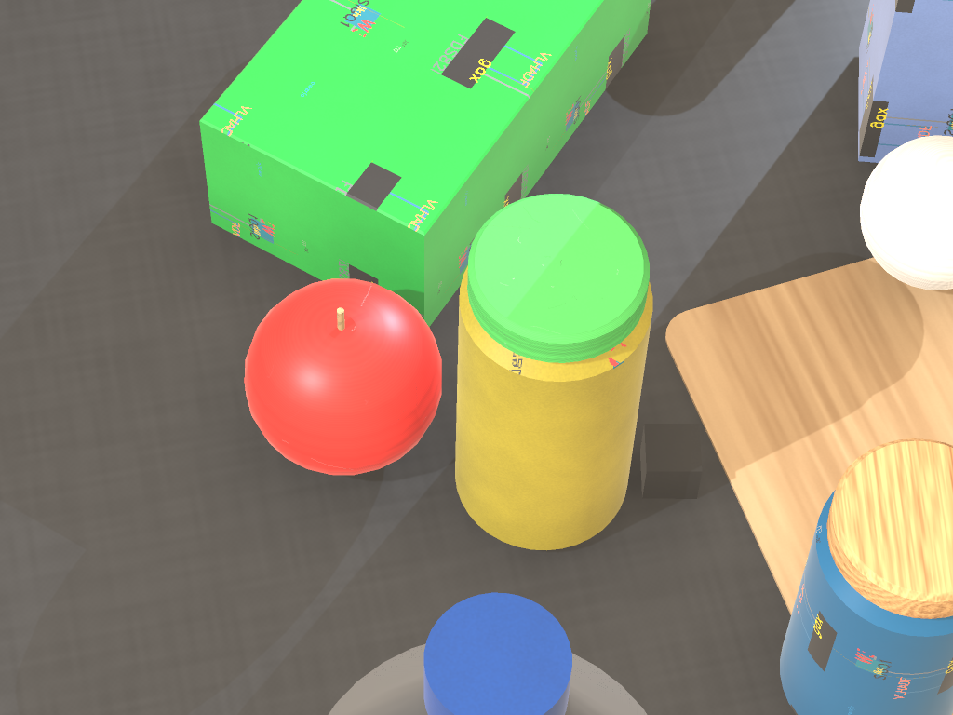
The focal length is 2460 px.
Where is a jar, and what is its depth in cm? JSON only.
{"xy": [550, 370], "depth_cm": 76.0}
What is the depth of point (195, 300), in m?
0.91
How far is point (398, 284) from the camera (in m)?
0.89
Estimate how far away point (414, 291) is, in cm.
88.8
